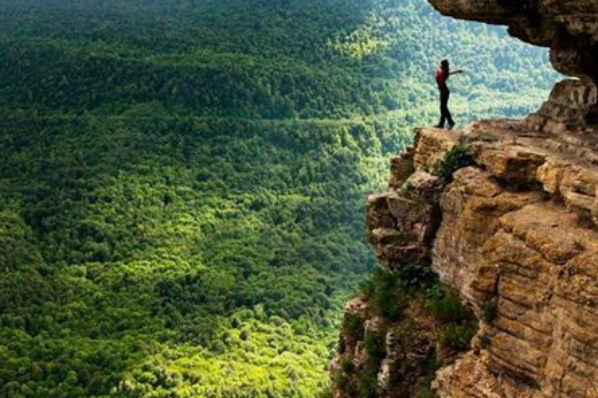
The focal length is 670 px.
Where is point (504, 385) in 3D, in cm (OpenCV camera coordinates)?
(391, 354, 1319)

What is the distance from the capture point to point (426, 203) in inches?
692

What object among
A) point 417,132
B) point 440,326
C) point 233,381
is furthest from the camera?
point 233,381

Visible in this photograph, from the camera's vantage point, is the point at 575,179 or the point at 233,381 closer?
the point at 575,179

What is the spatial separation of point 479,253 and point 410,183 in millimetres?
3365

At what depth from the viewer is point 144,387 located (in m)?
62.9

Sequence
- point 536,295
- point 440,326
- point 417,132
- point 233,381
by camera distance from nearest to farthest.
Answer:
point 536,295 < point 440,326 < point 417,132 < point 233,381

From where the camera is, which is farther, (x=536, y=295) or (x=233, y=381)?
(x=233, y=381)

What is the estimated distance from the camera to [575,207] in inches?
522

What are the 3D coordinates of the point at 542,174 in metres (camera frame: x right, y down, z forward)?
(5.15, -0.54, 14.44)

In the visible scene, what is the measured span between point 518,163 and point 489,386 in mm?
5045

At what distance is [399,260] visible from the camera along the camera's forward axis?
59.1 ft

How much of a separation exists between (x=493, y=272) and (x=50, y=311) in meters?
73.0

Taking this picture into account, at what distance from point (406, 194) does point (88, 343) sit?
6214 centimetres

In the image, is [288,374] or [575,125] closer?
[575,125]

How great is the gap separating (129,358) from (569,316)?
207 feet

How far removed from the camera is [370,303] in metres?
19.5

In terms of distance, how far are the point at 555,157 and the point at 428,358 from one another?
5528mm

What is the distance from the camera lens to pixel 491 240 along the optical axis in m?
14.1

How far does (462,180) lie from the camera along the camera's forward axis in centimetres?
1630

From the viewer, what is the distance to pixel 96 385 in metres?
64.7

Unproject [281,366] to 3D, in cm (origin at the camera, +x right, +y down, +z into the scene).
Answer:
(-196, 1789, 7279)

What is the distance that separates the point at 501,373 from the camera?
13.4m
